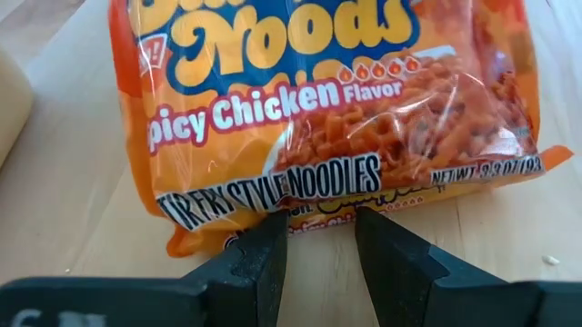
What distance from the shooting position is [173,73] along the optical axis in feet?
0.28

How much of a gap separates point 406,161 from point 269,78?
1.79 inches

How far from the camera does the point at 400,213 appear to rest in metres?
0.11

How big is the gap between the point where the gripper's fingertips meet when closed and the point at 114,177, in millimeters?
88

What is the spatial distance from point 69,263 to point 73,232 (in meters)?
0.01

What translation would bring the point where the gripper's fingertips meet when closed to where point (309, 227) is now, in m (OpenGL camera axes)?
(-0.004, -0.003, 0.005)

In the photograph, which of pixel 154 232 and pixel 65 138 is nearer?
pixel 154 232

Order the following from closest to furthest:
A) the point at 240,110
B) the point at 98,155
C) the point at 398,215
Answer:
the point at 240,110 < the point at 398,215 < the point at 98,155

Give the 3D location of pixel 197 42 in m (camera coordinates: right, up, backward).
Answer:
(-0.028, 0.036, -0.085)

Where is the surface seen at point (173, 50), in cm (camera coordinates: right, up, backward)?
(-3.5, 3.4, -8.6)

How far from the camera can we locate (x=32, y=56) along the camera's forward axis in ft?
0.55

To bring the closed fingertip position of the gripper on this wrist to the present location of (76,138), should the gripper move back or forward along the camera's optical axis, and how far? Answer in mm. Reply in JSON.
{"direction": "forward", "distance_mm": 26}

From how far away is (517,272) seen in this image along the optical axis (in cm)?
9.6

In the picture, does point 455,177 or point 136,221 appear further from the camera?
point 136,221

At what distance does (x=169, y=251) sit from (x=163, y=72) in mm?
58

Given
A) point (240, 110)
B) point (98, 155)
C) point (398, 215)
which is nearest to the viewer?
point (240, 110)

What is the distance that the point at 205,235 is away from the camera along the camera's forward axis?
96mm

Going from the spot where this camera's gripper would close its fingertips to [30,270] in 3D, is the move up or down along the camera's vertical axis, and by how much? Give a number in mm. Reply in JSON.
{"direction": "down", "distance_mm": 19}

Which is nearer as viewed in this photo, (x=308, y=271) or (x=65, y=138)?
(x=308, y=271)

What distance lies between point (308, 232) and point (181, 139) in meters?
0.05

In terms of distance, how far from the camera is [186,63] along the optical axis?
0.280ft

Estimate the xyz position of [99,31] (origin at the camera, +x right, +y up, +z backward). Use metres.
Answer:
(-0.118, 0.082, -0.177)

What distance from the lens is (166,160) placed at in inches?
3.33

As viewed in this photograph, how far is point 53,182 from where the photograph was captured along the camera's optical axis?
124 mm

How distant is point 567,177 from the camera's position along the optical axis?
0.367ft

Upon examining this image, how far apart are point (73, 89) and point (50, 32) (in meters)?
0.06
